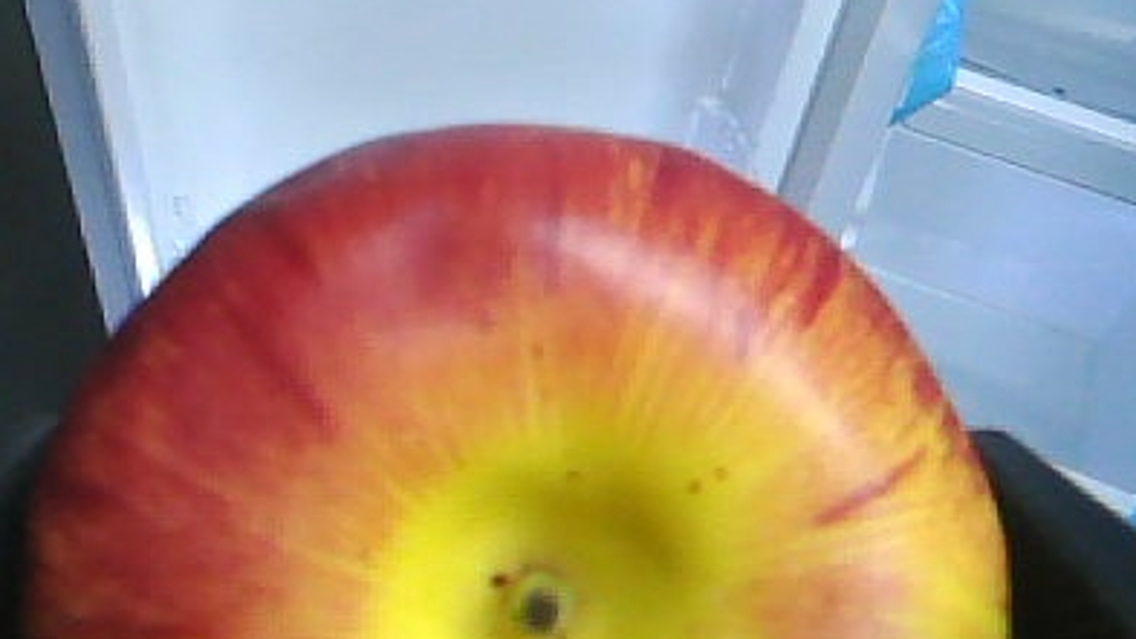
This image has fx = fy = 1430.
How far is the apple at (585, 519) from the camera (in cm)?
9.7
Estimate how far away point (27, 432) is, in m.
0.105
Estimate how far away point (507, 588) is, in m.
0.094
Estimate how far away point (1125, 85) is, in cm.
123.2
